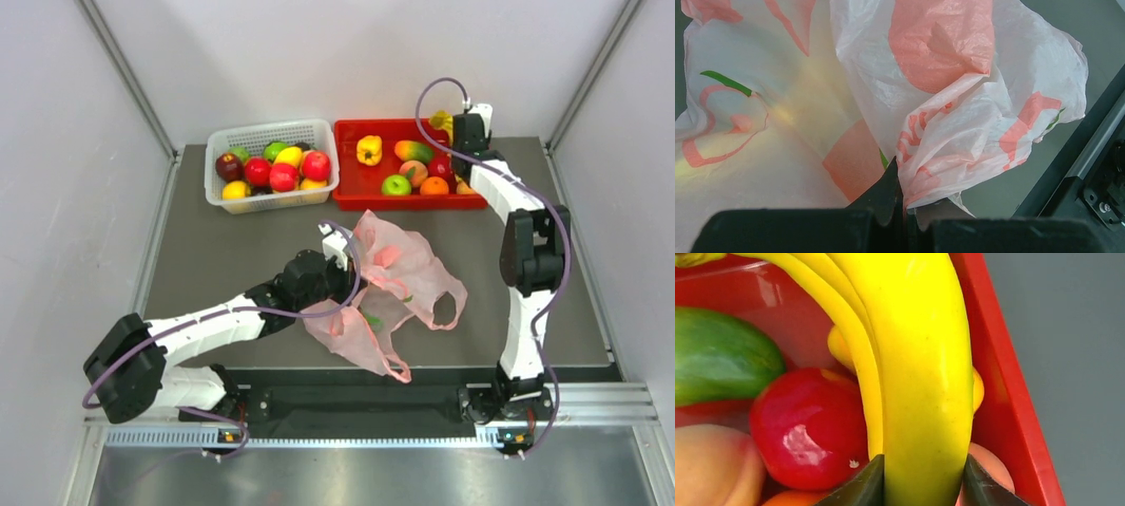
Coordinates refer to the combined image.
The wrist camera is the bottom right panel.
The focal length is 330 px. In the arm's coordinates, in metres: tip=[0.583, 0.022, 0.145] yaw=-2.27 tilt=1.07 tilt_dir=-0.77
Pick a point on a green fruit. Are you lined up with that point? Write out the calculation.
Green fruit: at (716, 356)
Where the gripper would land if lowered straight down: (924, 461)
Gap right in the picture ≈ -0.122 m
Gap up in the picture ≈ 0.064 m
Picture right, in the arm's axes = (cos(yaw), sin(yaw)) = (cos(-2.27), sin(-2.27)) = (-0.644, -0.765)
Picture up, in the arm's axes = (-sin(yaw), cos(yaw)) = (0.765, -0.644)
Move = gap right * picture right + gap up * picture up = -0.122 * (-0.644, -0.765) + 0.064 * (0.765, -0.644) = (0.128, 0.052) m
Target = tip + move = (0.583, 0.022) + (0.128, 0.052) = (0.711, 0.074) m
Length of the move = sqrt(0.128^2 + 0.052^2) = 0.138 m
Lined up (within 0.02 m)? 0.138 >= 0.02, so no
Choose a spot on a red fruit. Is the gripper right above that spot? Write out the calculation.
Red fruit: at (808, 427)
Where the gripper would land if lowered straight down: (924, 461)
Gap right in the picture ≈ -0.061 m
Gap up in the picture ≈ 0.020 m
Picture right, in the arm's axes = (cos(yaw), sin(yaw)) = (cos(-2.27), sin(-2.27)) = (-0.644, -0.765)
Picture up, in the arm's axes = (-sin(yaw), cos(yaw)) = (0.765, -0.644)
Move = gap right * picture right + gap up * picture up = -0.061 * (-0.644, -0.765) + 0.020 * (0.765, -0.644) = (0.055, 0.034) m
Target = tip + move = (0.583, 0.022) + (0.055, 0.034) = (0.638, 0.056) m
Length of the move = sqrt(0.055^2 + 0.034^2) = 0.065 m
Lined up (within 0.02 m)? 0.065 >= 0.02, so no
